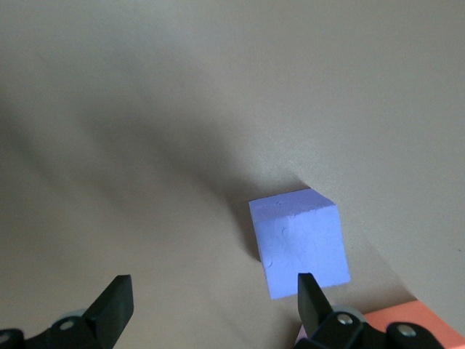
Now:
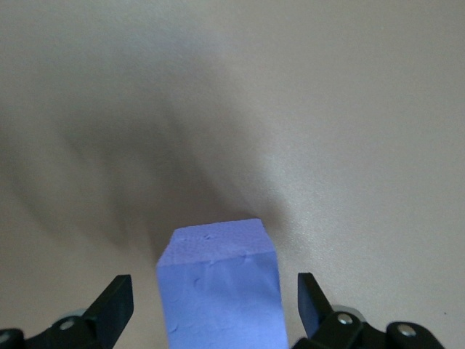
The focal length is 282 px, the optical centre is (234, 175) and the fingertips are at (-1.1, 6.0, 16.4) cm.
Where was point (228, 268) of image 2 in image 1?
[305, 218]
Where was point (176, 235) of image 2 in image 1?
[253, 204]
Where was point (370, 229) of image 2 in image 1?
[396, 190]
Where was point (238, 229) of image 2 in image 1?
[300, 196]
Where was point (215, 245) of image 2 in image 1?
[289, 206]
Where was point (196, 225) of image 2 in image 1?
[264, 197]
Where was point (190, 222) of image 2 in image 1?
[259, 195]
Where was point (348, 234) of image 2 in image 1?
[379, 195]
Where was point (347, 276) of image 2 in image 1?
[380, 227]
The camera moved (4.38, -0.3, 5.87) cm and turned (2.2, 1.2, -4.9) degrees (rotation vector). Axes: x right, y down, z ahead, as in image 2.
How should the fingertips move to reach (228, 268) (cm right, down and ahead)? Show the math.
Same point in image 1: (305, 218)
Lens distortion: small
Without the rotation = (305, 218) rotated by (-2.2, -1.2, 4.9) degrees = (295, 235)
Disparity in x = 295 - 228 = 67 px
Pixels from centre = 295 - 234 = 61 px
Depth = (focal length * move right - pixels from centre * move ahead) / disparity = (282 * 4.38 - 61 * 5.87) / 67 = (1235.16 - 358.07) / 67 = 877.09 / 67 = 13.1 cm
Right of the camera = (x - centre x) * depth / focal length = (228 - 234) * 13.1 / 282 = -0.3 cm
Down from the camera = (y - centre y) * depth / focal length = (268 - 175) * 13.1 / 282 = 4.3 cm
Offset = (right, down, depth) - fingertips = (-0.3, 4.3, 13.1) - (-1.1, 6.0, 16.4) = (0.8, -1.7, -3.3) cm
Is that point where the fingertips would close? no
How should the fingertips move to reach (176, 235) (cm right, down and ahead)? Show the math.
Same point in image 1: (253, 204)
Lens distortion: small
Without the rotation = (253, 204) rotated by (-2.2, -1.2, 4.9) degrees = (244, 216)
Disparity in x = 244 - 176 = 68 px
Pixels from centre = 244 - 234 = 10 px
Depth = (focal length * move right - pixels from centre * move ahead) / disparity = (282 * 4.38 - 10 * 5.87) / 68 = (1235.16 - 58.7) / 68 = 1176.46 / 68 = 17.3 cm
Right of the camera = (x - centre x) * depth / focal length = (176 - 234) * 17.3 / 282 = -3.6 cm
Down from the camera = (y - centre y) * depth / focal length = (235 - 175) * 17.3 / 282 = 3.7 cm
Offset = (right, down, depth) - fingertips = (-3.6, 3.7, 17.3) - (-1.1, 6.0, 16.4) = (-2.5, -2.3, 0.9) cm
Is that point where the fingertips would close? no
